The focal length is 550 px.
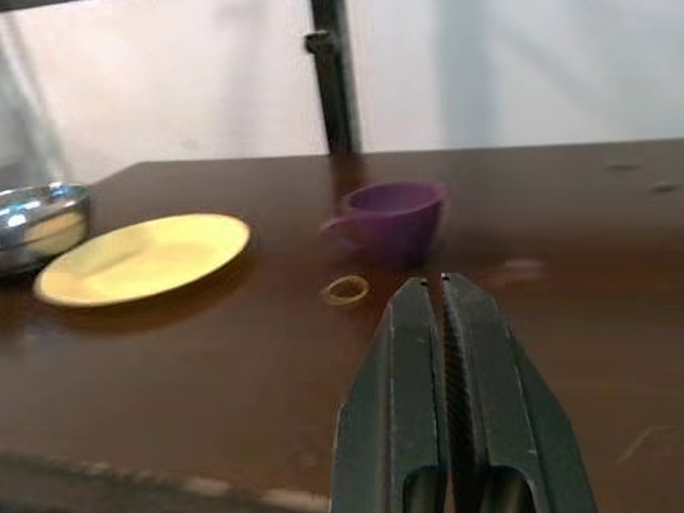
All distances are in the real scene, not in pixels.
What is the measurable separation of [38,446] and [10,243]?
0.281 meters

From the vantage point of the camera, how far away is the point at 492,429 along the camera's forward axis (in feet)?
0.229

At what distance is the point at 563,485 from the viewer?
67 mm

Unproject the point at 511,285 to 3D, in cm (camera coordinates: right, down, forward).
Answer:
(13.2, 2.3, 42.7)

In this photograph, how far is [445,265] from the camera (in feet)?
1.557

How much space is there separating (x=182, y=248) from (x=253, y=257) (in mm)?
88

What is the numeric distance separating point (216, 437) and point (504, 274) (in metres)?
0.249

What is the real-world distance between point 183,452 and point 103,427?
67mm

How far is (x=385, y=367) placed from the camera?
0.263 feet

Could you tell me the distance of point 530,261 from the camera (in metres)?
0.459

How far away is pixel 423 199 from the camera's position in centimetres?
50.3

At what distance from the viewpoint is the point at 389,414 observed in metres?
0.073

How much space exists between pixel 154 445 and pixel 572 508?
315mm

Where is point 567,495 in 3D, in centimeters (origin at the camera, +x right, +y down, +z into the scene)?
(2.7, 2.9, 6.7)

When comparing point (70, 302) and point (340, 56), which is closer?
point (70, 302)

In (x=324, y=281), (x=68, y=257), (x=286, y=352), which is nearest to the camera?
(x=286, y=352)

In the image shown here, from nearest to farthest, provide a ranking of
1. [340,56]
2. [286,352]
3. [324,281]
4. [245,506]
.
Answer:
[245,506]
[286,352]
[324,281]
[340,56]

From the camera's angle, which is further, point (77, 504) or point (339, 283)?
point (339, 283)

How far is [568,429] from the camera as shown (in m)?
0.072

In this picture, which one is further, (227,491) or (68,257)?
(68,257)

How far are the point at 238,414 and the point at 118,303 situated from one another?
217 mm

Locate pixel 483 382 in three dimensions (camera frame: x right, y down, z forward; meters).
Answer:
(0.019, 0.017, 0.074)

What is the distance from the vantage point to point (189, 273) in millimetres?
530
